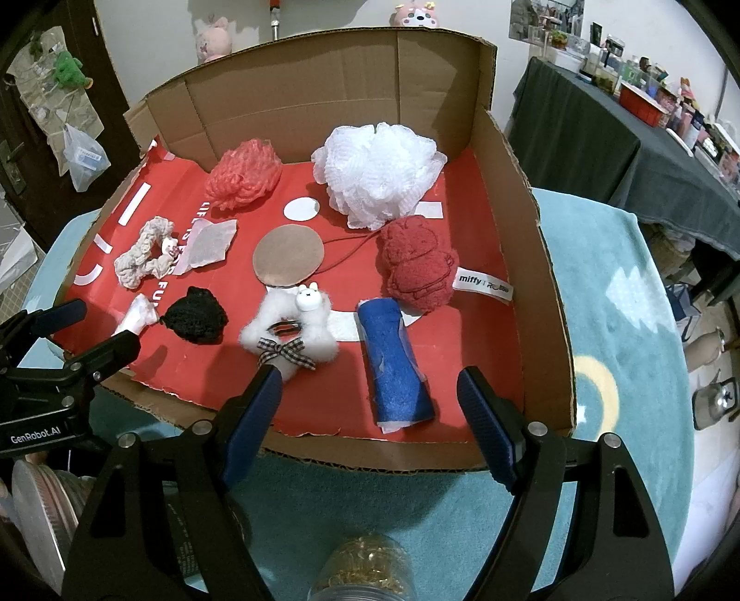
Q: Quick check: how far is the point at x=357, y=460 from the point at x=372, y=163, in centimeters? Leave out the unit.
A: 17.4
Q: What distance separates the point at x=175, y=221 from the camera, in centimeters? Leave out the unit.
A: 24.8
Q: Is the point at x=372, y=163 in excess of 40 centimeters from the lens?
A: Nope
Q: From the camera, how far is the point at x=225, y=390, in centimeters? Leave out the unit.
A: 15.3
